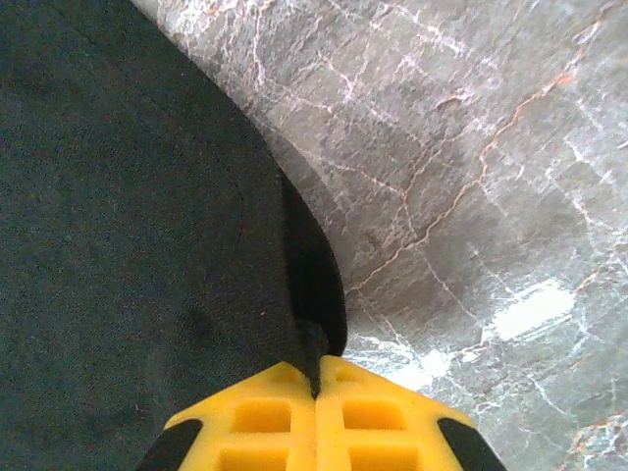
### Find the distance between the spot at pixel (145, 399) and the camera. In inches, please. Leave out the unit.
4.9

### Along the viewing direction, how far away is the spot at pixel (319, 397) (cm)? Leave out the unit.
7.0

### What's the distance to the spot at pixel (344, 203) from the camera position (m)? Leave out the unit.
0.099

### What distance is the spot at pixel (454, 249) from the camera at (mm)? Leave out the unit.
97

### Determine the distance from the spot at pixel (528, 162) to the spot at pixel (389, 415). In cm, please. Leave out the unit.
6.4

